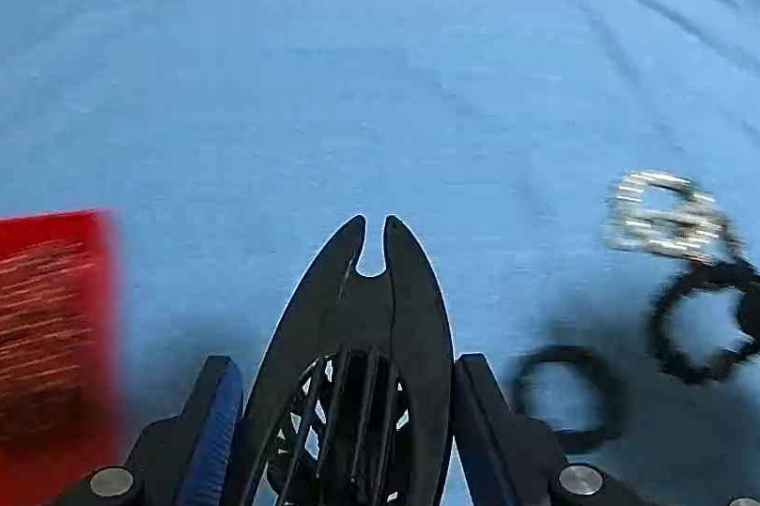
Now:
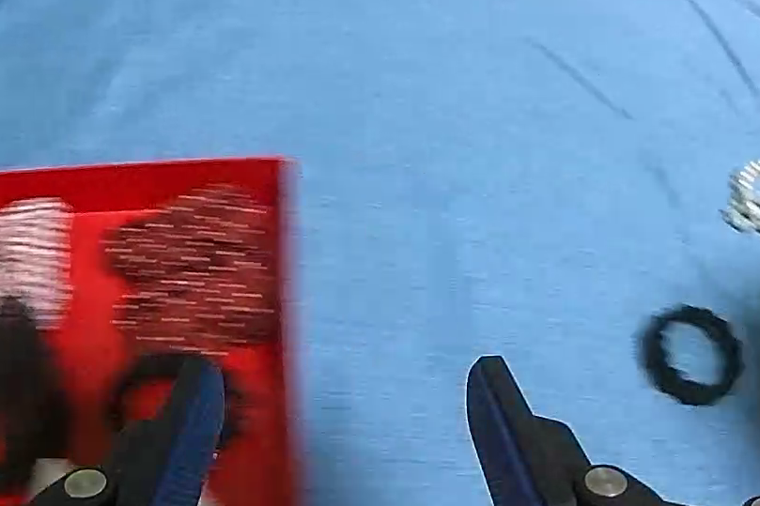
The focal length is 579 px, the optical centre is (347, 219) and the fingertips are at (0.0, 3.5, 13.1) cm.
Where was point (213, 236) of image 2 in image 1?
[28, 302]
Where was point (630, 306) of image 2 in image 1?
[493, 349]
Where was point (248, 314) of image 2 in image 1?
[59, 388]
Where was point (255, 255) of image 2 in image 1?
[67, 322]
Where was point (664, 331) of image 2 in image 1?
[532, 374]
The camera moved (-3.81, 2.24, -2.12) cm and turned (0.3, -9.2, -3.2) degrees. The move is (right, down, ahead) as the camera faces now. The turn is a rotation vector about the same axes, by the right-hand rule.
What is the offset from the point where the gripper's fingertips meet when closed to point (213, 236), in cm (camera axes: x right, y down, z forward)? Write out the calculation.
In image 1: (28, 302)
Lens distortion: too large to triangulate
Depth ≈ 24.4 cm
Right of the camera = (x - centre x) * depth / focal length = (213 - 347) * 24.4 / 579 = -5.6 cm
Down from the camera = (y - centre y) * depth / focal length = (236 - 219) * 24.4 / 579 = 0.7 cm
Offset = (right, down, depth) - fingertips = (-5.6, 0.7, 24.4) - (0.0, 3.5, 13.1) = (-5.6, -2.8, 11.3) cm
Would the fingertips close on that exact spot? no
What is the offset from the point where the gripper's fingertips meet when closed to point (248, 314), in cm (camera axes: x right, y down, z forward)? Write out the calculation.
In image 1: (59, 388)
Lens distortion: too large to triangulate
Depth ≈ 22.7 cm
Right of the camera = (x - centre x) * depth / focal length = (248 - 347) * 22.7 / 579 = -3.9 cm
Down from the camera = (y - centre y) * depth / focal length = (314 - 219) * 22.7 / 579 = 3.7 cm
Offset = (right, down, depth) - fingertips = (-3.9, 3.7, 22.7) - (0.0, 3.5, 13.1) = (-3.9, 0.2, 9.6) cm
Would the fingertips close on that exact spot? no
